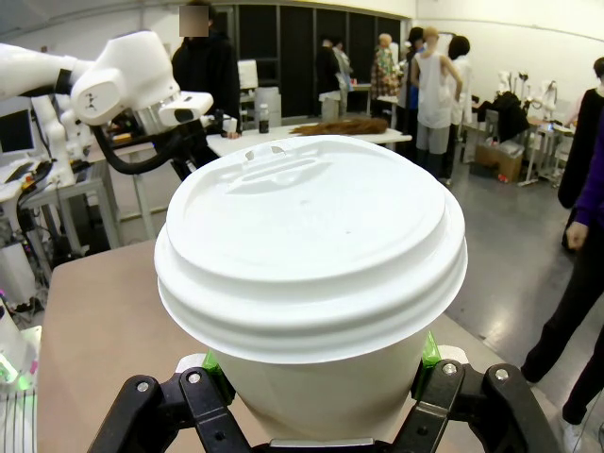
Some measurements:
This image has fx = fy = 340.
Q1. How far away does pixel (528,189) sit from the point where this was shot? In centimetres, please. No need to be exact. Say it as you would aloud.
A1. Three hundred sixty-seven centimetres

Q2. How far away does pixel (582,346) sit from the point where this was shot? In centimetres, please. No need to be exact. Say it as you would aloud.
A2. One hundred fifty centimetres

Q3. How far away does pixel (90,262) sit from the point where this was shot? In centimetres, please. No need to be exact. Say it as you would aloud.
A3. Eighty-two centimetres

